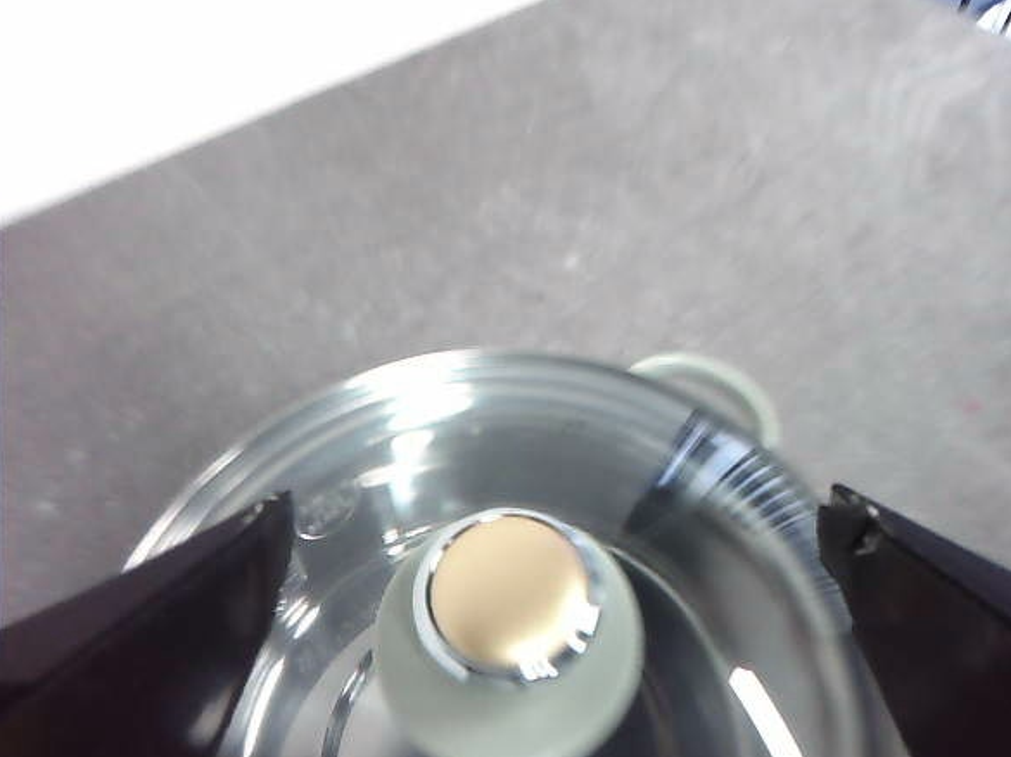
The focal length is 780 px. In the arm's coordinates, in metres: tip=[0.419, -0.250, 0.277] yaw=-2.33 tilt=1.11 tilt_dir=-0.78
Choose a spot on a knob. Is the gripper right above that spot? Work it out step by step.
Knob: pixel (508, 633)
Spot straight below the gripper: (551, 706)
Offset right in the picture ≈ -0.010 m
Offset up in the picture ≈ 0.008 m
Picture right, in the arm's axes = (cos(yaw), sin(yaw)) = (cos(-2.33), sin(-2.33)) = (-0.688, -0.725)
Picture up, in the arm's axes = (-sin(yaw), cos(yaw)) = (0.725, -0.688)
Move = offset right × picture right + offset up × picture up = -0.010 × (-0.688, -0.725) + 0.008 × (0.725, -0.688) = (0.013, 0.002) m
New position = tip + move = (0.419, -0.250) + (0.013, 0.002) = (0.432, -0.248) m
Distance to move = √(0.013² + 0.002²) = 0.013 m
Lined up (within 0.02 m)? 0.013 < 0.02, so yes
